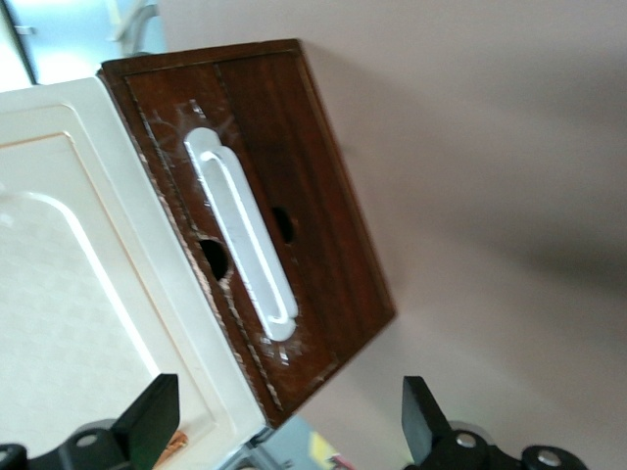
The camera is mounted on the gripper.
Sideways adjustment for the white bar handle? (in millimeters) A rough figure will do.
left 53

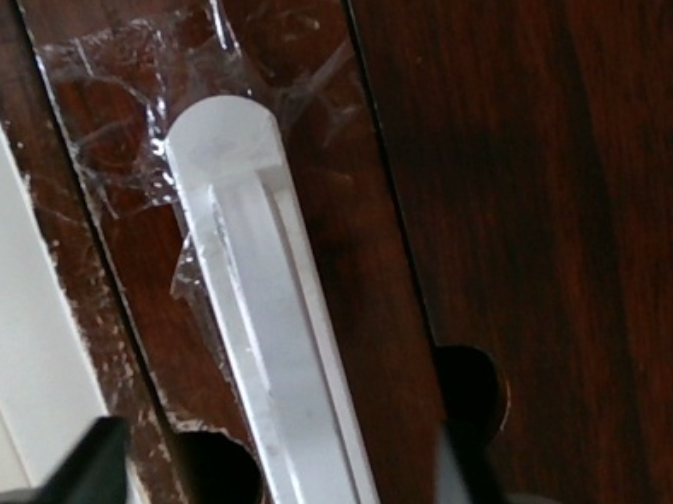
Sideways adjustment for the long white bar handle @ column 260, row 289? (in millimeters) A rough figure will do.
left 4

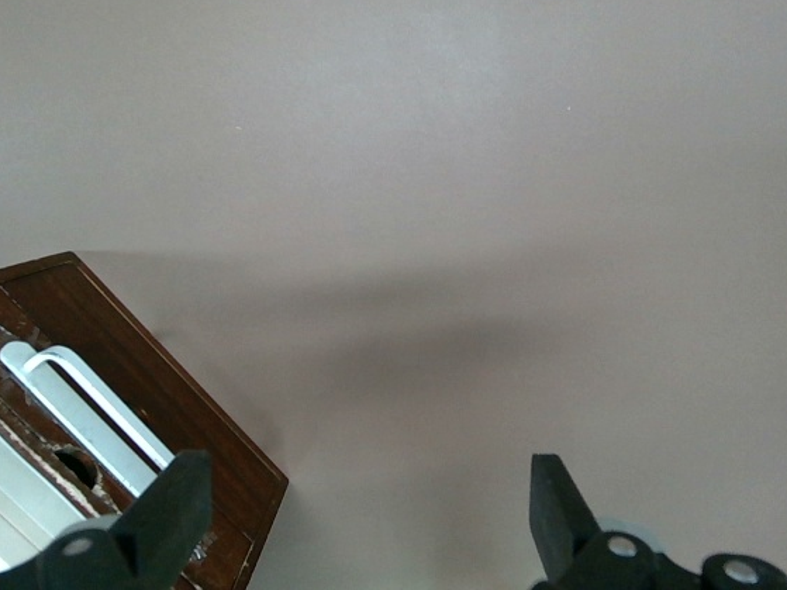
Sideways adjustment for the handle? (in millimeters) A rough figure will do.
left 244

